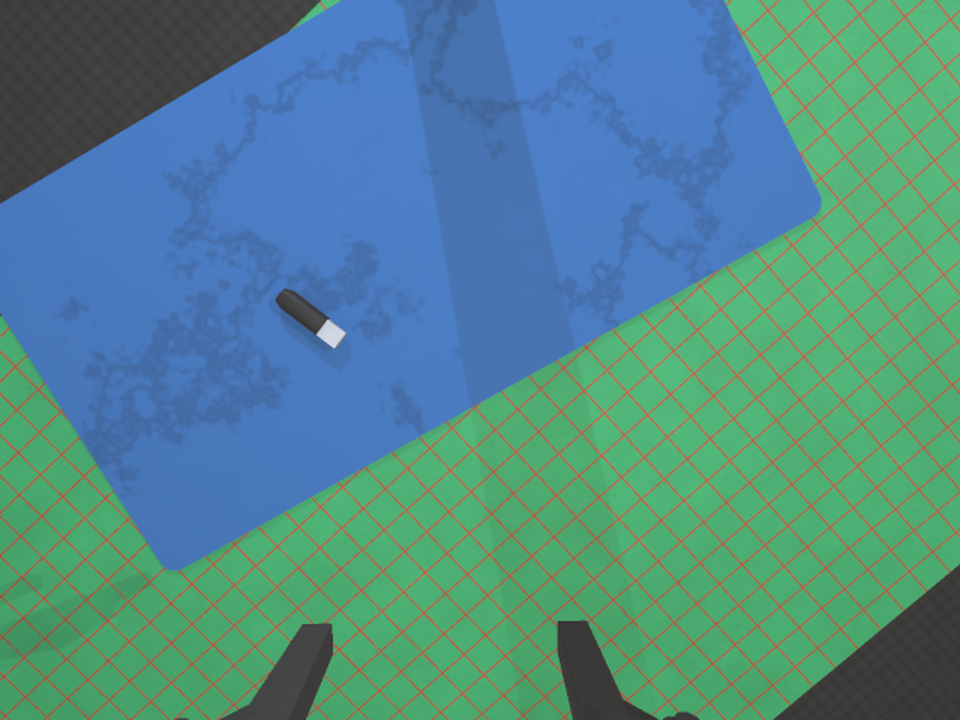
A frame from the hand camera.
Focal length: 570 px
[request] Along the direction of approach, how far does the spot at pixel (837, 578) lie ahead of the tips, in cm?
[reply] 29.0 cm.
[request] L/R offset to the plug from the tips, in cm?
[reply] Left by 11.4 cm.
[request] Suppose you drive the end effector forward by 40 cm. Would you still come up short of the spot at pixel (306, 99)? Return a boolean.
[reply] False
[request] how far ahead of the gripper tips is the plug along its axis
In cm, please.
[reply] 27.4 cm.
[request] Does the hand have to go higher or lower in its camera image to point at the plug?
[reply] Up.
[request] Tell me the along-axis distance from the gripper's tips to the spot at pixel (830, 458). In cm, please.
[reply] 29.0 cm.
[request] With respect to the gripper, is the spot at pixel (830, 458) located on the left or on the right?
[reply] Right.
